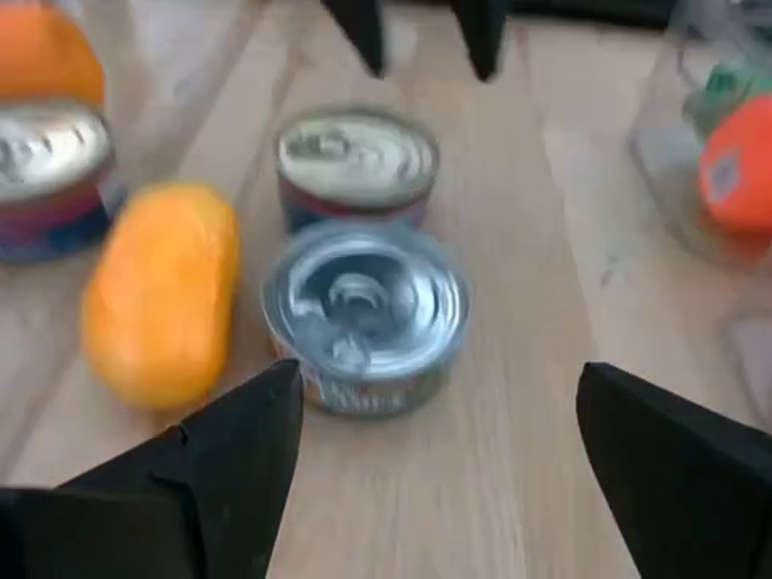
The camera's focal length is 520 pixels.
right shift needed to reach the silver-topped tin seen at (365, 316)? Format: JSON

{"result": false}

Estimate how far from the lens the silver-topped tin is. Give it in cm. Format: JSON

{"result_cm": 20.7}

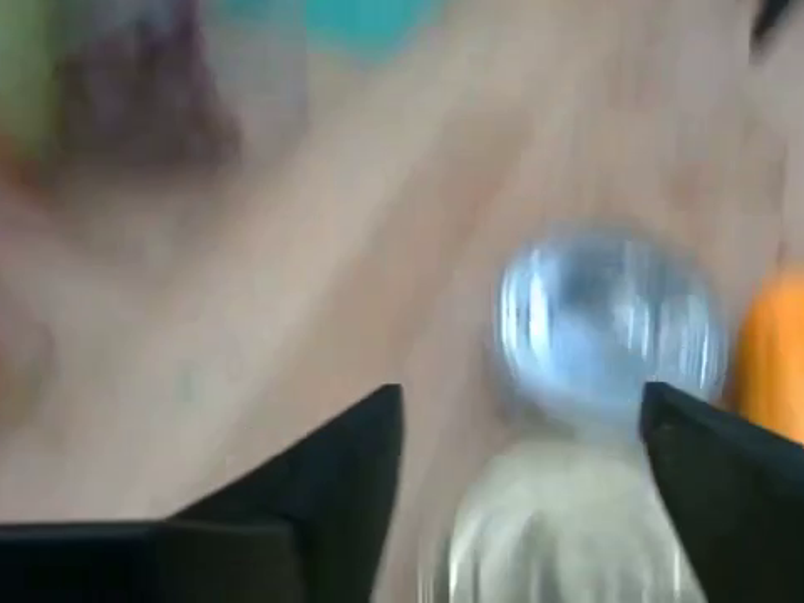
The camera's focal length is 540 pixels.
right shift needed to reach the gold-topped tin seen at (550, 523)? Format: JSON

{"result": true}

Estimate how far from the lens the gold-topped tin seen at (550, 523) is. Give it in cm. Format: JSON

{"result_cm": 19.1}

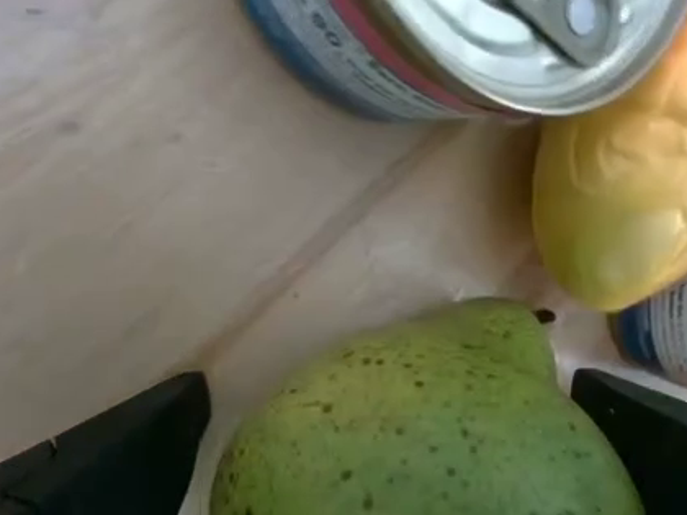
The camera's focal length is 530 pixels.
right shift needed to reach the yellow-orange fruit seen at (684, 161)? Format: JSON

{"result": true}

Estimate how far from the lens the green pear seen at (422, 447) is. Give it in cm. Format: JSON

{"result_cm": 6.9}

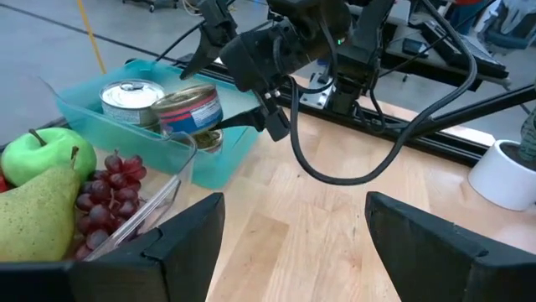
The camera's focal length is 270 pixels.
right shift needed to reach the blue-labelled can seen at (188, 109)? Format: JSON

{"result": false}

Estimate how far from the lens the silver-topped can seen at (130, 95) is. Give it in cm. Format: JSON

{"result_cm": 38.1}

